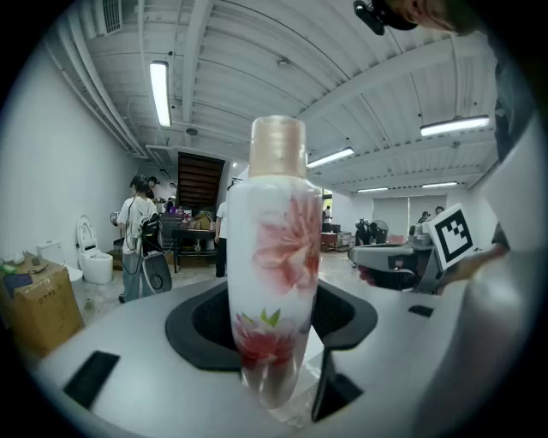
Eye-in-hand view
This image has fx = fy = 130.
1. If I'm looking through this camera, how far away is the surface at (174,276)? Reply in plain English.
It's 1.90 meters away.
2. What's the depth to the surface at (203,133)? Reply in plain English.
2.27 meters, roughly.
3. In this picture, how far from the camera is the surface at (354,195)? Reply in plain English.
6.38 meters, roughly.
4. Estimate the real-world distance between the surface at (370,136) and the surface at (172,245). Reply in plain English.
They're about 4.76 meters apart.
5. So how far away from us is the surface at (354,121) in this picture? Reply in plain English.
The surface at (354,121) sits about 1.67 meters away.
